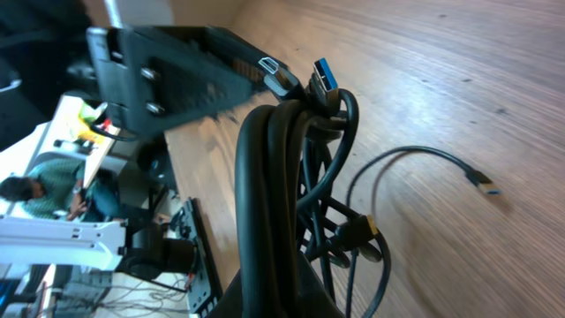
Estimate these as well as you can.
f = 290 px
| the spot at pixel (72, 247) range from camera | 40 cm. |
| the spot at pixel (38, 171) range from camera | 230 cm. |
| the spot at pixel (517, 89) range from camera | 28 cm. |
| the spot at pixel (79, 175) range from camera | 243 cm. |
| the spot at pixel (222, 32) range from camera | 23 cm. |
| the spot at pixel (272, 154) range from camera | 8 cm. |
